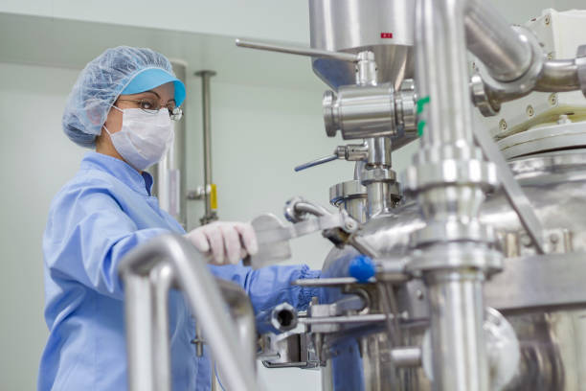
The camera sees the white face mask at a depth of 2.86 metres.
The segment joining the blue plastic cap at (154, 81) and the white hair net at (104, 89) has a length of 0.14 metres.
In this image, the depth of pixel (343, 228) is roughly 2.12 metres.
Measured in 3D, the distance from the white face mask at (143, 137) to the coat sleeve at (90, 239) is 0.58 metres.
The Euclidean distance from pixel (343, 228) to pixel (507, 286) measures 0.33 metres.
